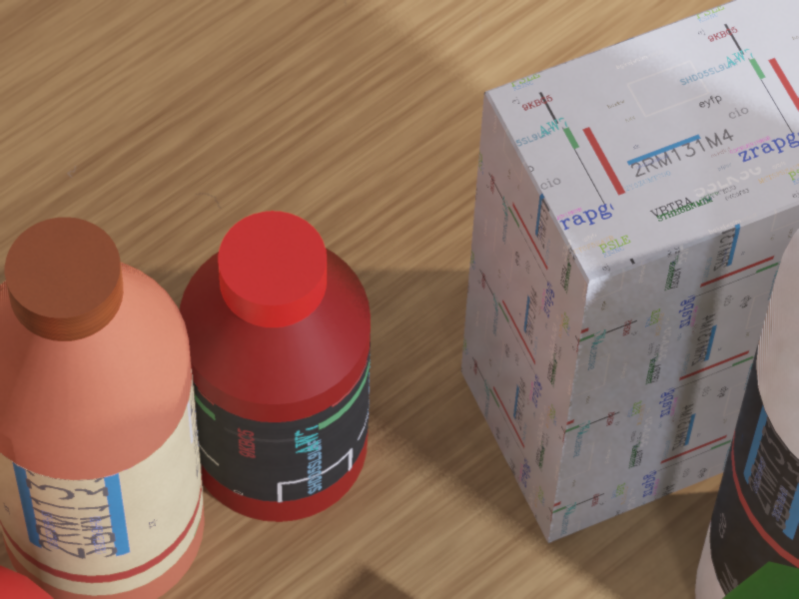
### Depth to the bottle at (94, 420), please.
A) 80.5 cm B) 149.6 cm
A

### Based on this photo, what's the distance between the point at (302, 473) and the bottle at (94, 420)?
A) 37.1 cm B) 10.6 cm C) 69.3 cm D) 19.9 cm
B

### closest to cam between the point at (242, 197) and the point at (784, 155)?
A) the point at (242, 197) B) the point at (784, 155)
B

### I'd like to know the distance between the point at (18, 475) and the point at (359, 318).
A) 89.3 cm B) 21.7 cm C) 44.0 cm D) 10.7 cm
D

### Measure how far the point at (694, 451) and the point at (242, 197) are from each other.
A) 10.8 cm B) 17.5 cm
B

